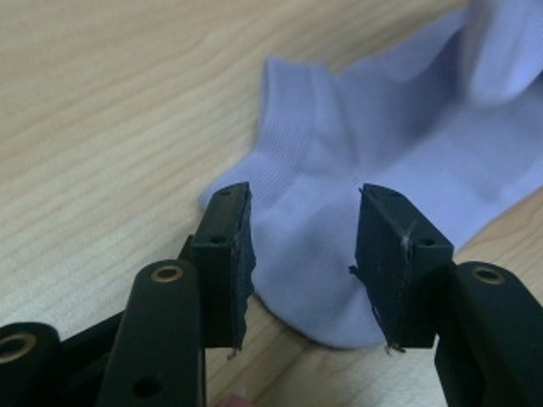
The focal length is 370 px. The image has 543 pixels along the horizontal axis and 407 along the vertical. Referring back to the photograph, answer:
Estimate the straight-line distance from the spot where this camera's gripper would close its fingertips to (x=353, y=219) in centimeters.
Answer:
2.0

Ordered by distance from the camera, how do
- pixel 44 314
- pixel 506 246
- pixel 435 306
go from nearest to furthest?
pixel 435 306
pixel 44 314
pixel 506 246

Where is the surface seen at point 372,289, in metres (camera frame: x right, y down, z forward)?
(0.023, 0.020, 0.085)

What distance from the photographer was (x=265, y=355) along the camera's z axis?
4.11 inches

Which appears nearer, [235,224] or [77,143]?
[235,224]

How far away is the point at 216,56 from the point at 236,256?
0.11 meters

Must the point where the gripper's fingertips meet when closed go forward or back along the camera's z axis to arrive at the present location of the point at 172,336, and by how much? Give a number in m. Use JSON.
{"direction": "back", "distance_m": 0.061}

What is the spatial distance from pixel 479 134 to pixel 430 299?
0.10 m

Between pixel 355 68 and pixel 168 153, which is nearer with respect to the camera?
pixel 168 153

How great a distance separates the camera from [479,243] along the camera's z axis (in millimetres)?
127

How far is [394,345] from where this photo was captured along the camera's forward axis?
75 mm

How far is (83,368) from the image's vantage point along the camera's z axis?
0.06 meters

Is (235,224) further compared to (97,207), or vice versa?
(97,207)

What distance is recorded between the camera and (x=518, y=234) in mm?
130

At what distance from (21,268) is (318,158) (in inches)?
3.94

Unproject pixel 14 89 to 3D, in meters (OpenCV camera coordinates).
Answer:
(-0.098, -0.044, 0.139)

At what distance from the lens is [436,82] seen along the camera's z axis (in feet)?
0.50

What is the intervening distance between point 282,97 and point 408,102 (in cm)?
5.1

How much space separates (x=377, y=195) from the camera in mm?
89

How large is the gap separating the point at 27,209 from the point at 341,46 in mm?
141

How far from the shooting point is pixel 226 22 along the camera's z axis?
16.6 centimetres

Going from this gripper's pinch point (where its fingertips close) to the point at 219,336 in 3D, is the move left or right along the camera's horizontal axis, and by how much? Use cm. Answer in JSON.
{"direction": "left", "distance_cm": 2.0}

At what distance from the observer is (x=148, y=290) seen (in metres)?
0.06

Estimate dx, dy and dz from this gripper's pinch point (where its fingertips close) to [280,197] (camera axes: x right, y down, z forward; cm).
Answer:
(-0.7, -1.0, 0.8)

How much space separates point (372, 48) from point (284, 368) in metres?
0.14

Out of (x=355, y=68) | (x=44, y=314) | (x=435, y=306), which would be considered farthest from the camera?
(x=355, y=68)

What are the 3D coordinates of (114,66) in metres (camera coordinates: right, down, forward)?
(-0.064, -0.055, 0.149)
